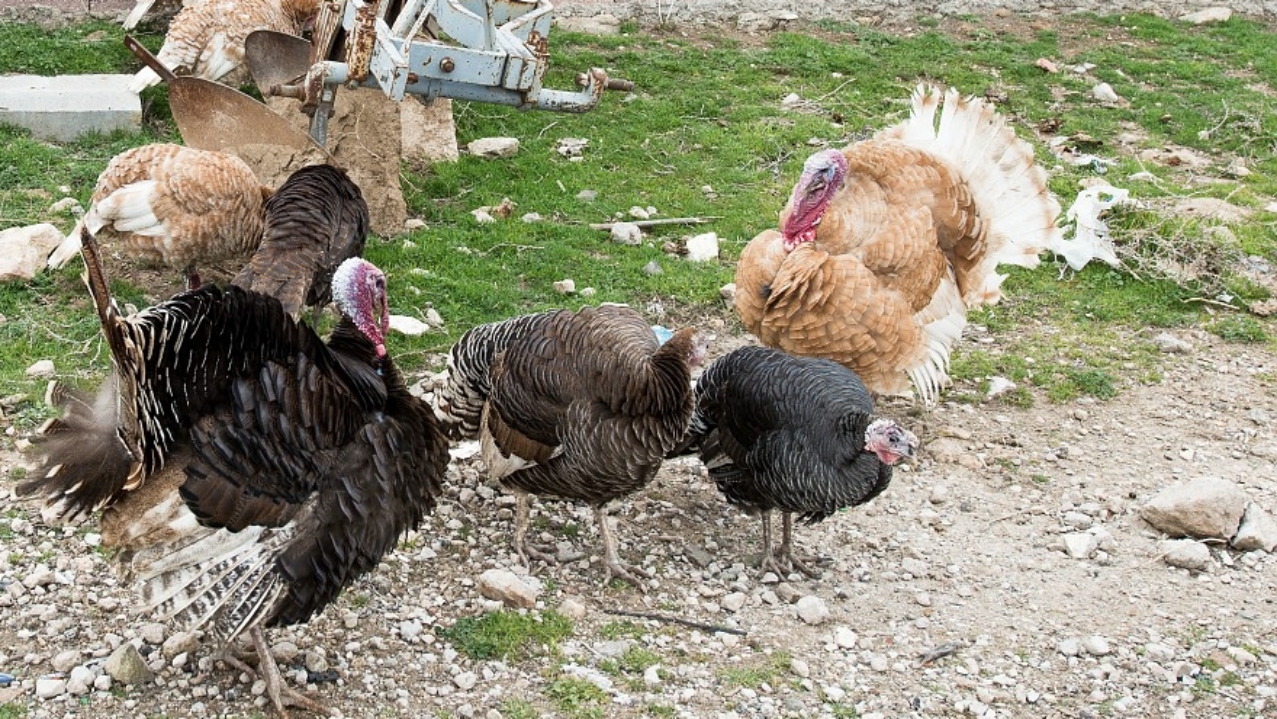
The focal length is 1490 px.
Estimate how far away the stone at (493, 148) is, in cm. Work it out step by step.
Edges: (466, 147), (519, 146)
Real size ≈ 30.5 cm
Apparent size = √((519 - 466)² + (147 - 146)²) = 53 px
Depth = focal length × real size / apparent size = 1490 × 30.5 / 53 = 857.5 cm
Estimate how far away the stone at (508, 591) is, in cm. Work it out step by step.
Edges: (478, 576), (536, 600)
Real size ≈ 20.4 cm
Apparent size = √((536 - 478)² + (600 - 576)²) = 63 px
Depth = focal length × real size / apparent size = 1490 × 20.4 / 63 = 482.5 cm
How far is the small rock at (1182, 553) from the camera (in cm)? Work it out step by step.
Edges: (1159, 546), (1211, 561)
Real size ≈ 19.1 cm
Apparent size = √((1211 - 1159)² + (561 - 546)²) = 54 px
Depth = focal length × real size / apparent size = 1490 × 19.1 / 54 = 527.0 cm
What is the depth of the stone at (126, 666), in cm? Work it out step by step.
Edges: (120, 646), (149, 681)
Real size ≈ 13.2 cm
Apparent size = √((149 - 120)² + (681 - 646)²) = 45 px
Depth = focal length × real size / apparent size = 1490 × 13.2 / 45 = 437.1 cm
